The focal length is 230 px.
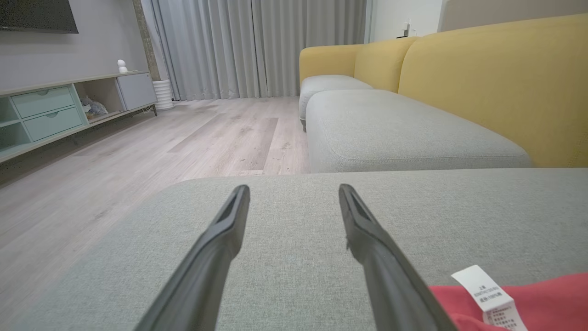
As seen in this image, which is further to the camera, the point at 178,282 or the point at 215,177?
the point at 215,177

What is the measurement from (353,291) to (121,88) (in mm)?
2640

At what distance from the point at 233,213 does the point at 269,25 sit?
3.720 meters

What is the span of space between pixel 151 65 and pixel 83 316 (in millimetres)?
3325

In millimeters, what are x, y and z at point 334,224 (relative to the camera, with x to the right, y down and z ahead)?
(50, 60, 277)

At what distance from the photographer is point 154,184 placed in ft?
3.826

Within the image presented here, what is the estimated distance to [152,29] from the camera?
304.6cm

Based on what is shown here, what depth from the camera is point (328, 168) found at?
2.025 feet

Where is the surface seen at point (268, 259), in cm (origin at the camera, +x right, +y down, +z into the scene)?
(-2.7, 8.8, 23.6)

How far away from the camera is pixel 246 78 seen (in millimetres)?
3426

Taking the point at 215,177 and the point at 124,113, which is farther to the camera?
the point at 124,113

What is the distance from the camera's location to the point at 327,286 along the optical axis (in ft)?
0.669

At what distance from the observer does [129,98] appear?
7.045 ft

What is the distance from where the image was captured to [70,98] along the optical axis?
1.566 m

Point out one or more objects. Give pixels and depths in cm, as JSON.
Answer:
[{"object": "white care label", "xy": [487, 294], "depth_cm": 15.9}]

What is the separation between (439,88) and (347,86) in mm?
824

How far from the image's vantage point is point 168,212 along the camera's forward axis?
33.5 centimetres

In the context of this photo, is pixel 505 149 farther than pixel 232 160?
No
